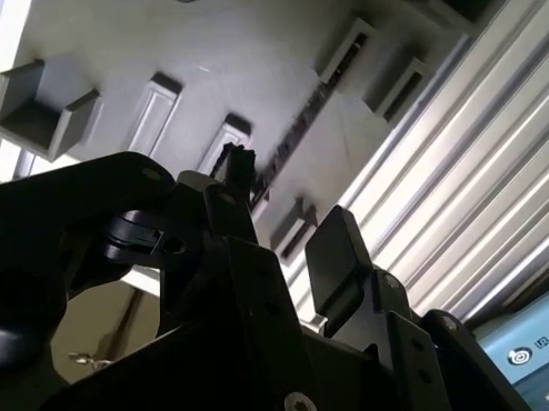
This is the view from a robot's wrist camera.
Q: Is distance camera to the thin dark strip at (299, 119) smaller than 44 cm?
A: Yep.
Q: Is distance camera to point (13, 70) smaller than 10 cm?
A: Nope.
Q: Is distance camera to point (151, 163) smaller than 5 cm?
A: Nope.
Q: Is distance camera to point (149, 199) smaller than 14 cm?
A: Yep.
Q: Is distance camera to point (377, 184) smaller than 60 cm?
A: Yep.
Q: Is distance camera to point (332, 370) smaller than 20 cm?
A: Yep.
